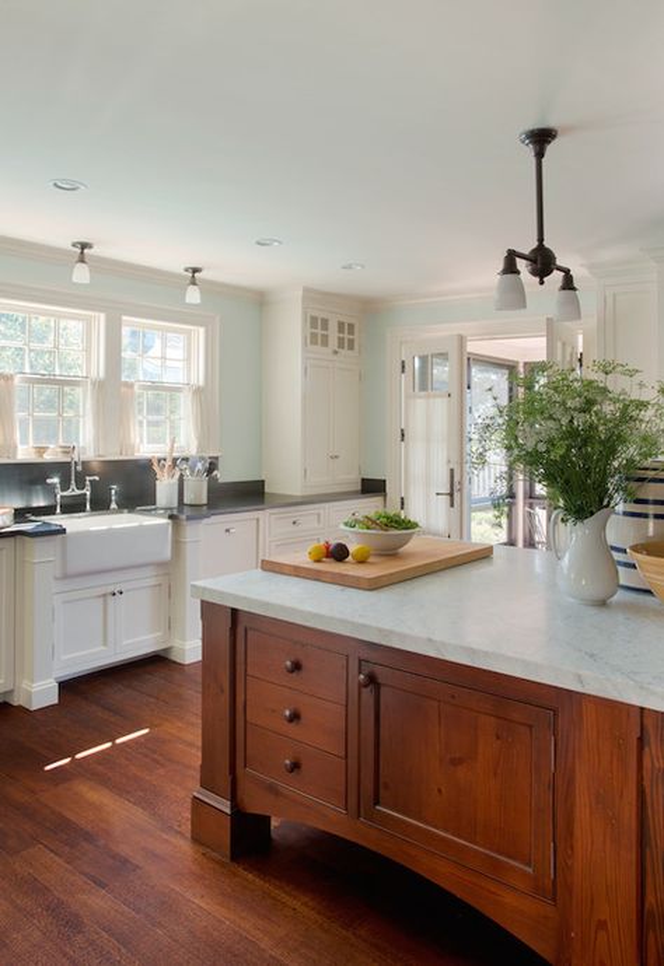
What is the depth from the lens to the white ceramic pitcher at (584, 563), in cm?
196.5
